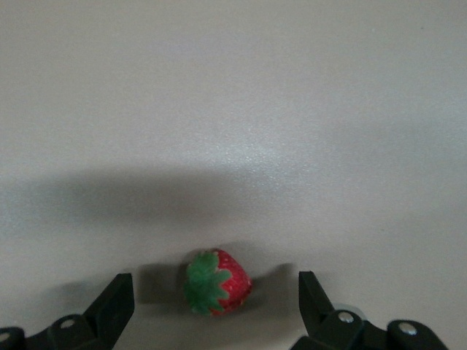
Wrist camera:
Operator: my fingertips and the strawberry located at (217, 284), less than 1.5 inches apart? Reply YES or NO.
Robot: YES
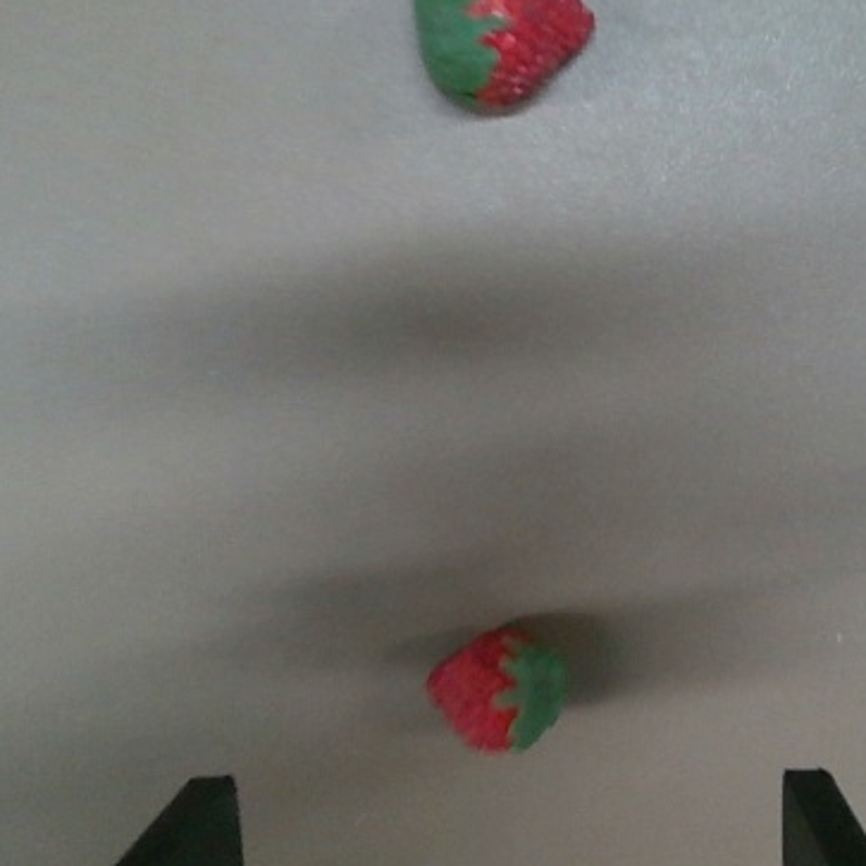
Operator: my fingertips and the strawberry located at (502, 22), less than 3 inches apart? Reply YES or NO.
Robot: NO
